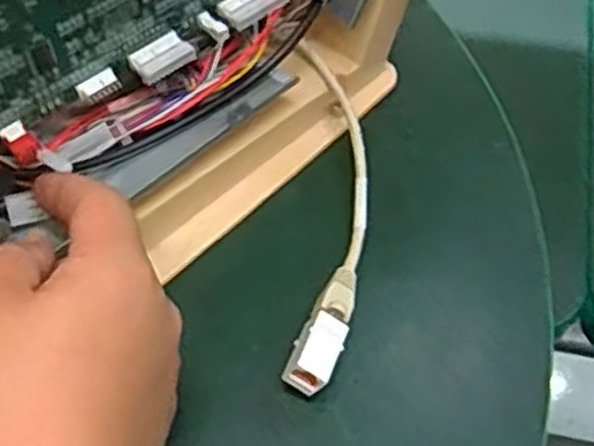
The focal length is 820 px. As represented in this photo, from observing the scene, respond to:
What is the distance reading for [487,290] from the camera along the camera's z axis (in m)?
0.381

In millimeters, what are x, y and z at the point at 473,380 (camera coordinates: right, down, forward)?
(76, 68, 353)

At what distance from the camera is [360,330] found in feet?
1.197

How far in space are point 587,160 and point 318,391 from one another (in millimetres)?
241

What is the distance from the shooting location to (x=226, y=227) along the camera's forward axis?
39.8cm

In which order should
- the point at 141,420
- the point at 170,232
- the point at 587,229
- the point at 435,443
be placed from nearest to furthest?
the point at 141,420, the point at 435,443, the point at 170,232, the point at 587,229

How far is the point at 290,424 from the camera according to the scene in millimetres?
340

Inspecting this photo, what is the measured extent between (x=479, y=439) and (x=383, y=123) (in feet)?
0.577

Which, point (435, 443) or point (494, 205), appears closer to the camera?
point (435, 443)

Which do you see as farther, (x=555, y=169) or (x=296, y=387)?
(x=555, y=169)

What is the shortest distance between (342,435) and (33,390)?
0.140 metres

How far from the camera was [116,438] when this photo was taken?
25.3cm

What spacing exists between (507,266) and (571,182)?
0.116 meters

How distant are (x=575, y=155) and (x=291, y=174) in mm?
181

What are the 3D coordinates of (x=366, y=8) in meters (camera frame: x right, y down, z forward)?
(0.035, -0.107, 0.411)

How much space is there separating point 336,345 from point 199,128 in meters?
0.120

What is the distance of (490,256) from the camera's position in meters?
0.390

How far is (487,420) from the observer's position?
342mm

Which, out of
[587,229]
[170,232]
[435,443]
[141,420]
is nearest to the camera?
[141,420]

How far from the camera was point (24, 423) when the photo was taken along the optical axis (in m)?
0.241

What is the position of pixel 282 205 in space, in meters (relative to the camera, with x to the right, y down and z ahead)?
(-0.007, -0.009, 0.417)

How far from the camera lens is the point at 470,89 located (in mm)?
456
